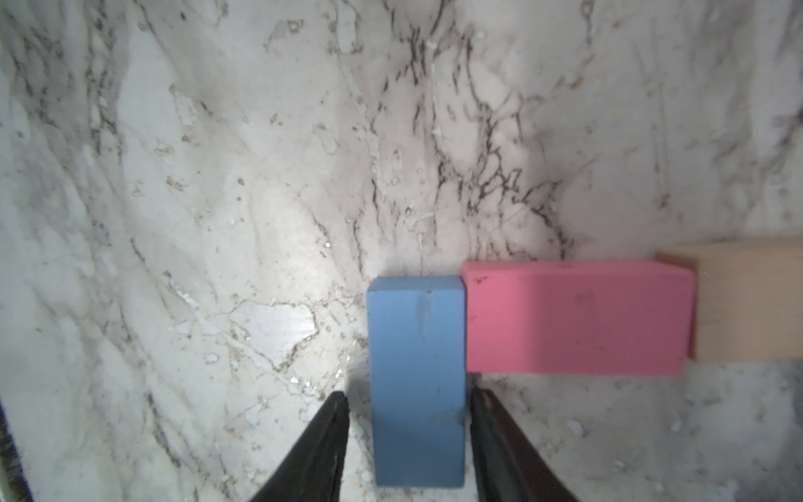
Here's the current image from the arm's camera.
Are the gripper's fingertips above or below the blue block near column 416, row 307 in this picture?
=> below
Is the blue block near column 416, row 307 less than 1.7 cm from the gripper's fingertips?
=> nope
